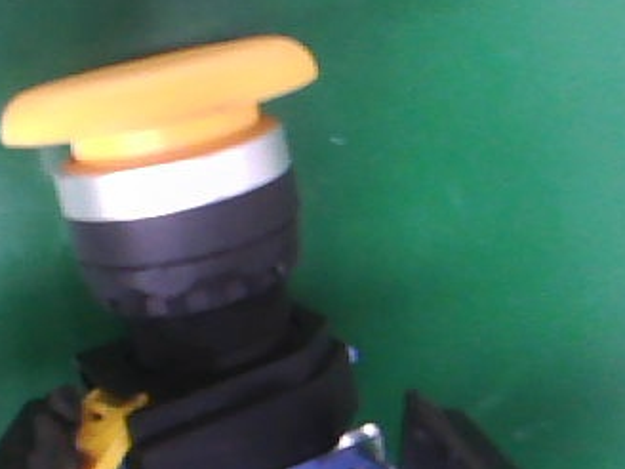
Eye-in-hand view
What is the direct line distance between the spot at pixel <92, 166> and the spot at pixel <185, 416>? [centimetres]

3.3 centimeters.

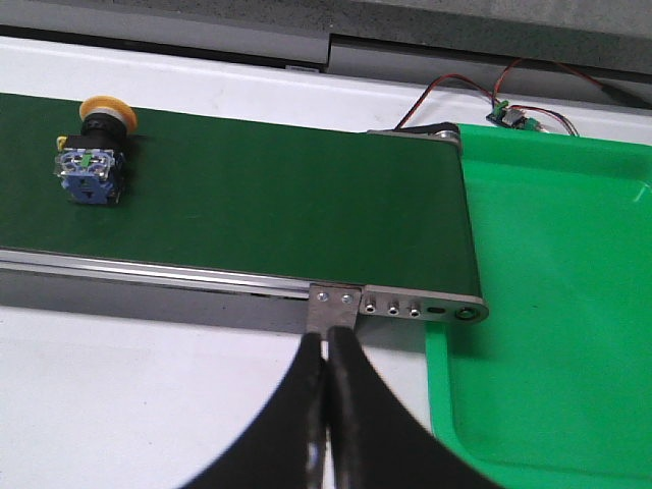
What is the direct line distance between the spot at pixel <240, 418> and the spot at pixel <218, 47>? [centimetres]

41.2 centimeters.

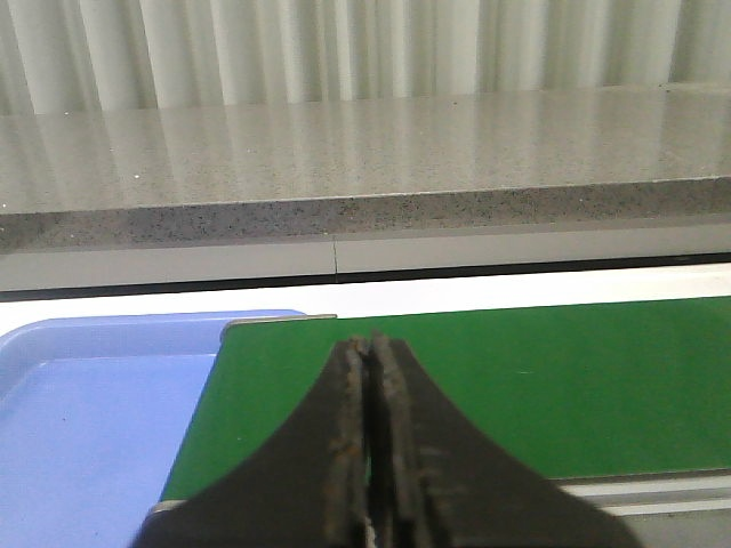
What is the direct line distance between the spot at pixel <94, 375> and the spot at pixel <519, 381>? [centimetres]

33.5 centimeters.

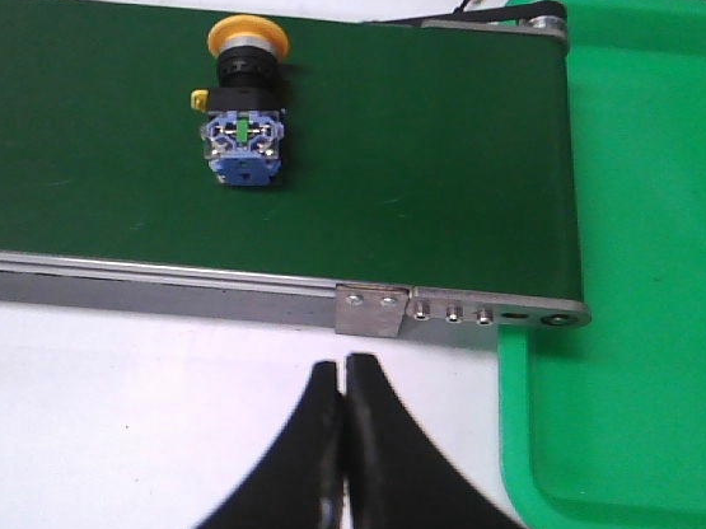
What is the direct line distance between the spot at pixel <594, 402> and the spot at pixel <556, 403>? [centimetres]

1.9 centimeters.

